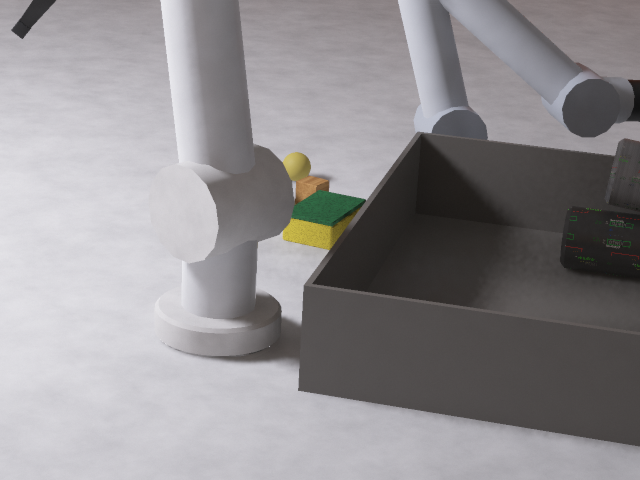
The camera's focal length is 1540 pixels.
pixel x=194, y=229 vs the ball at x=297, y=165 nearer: Pixel x=194, y=229
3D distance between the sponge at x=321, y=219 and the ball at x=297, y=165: 26 centimeters
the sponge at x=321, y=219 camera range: 201 centimeters
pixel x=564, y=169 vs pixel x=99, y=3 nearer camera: Pixel x=564, y=169
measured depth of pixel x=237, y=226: 164 centimeters
